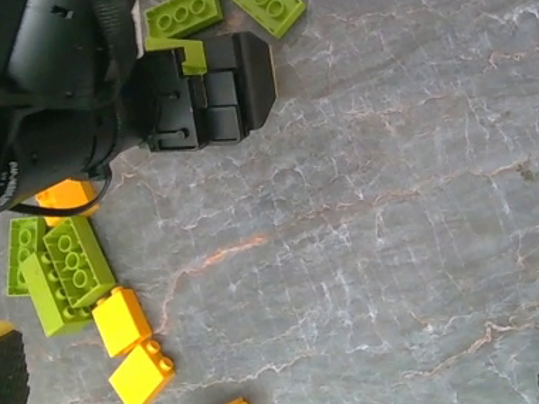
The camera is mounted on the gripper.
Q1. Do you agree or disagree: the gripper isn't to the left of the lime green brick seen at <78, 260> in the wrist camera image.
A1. agree

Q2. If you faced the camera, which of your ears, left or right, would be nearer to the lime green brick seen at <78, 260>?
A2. right

